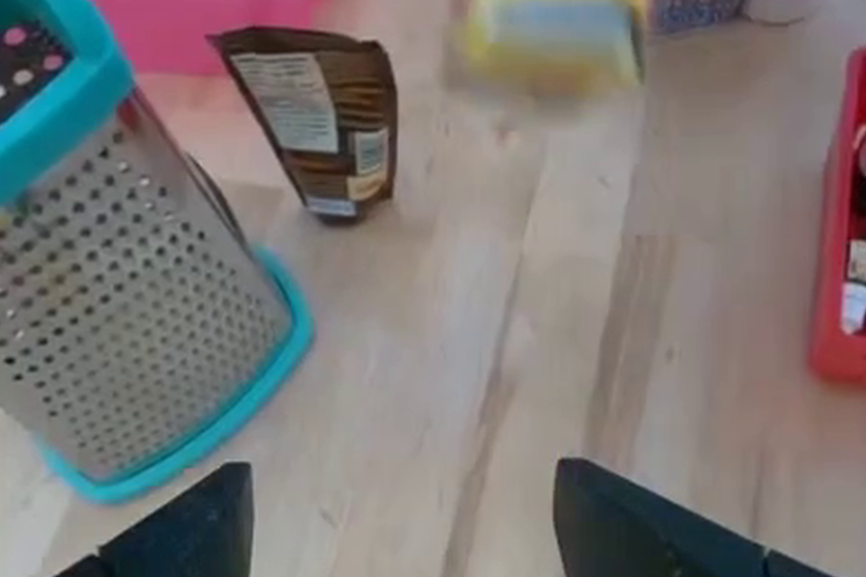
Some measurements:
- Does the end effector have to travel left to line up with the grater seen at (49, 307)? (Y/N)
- Y
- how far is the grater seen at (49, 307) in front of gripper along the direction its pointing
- 14.7 centimetres
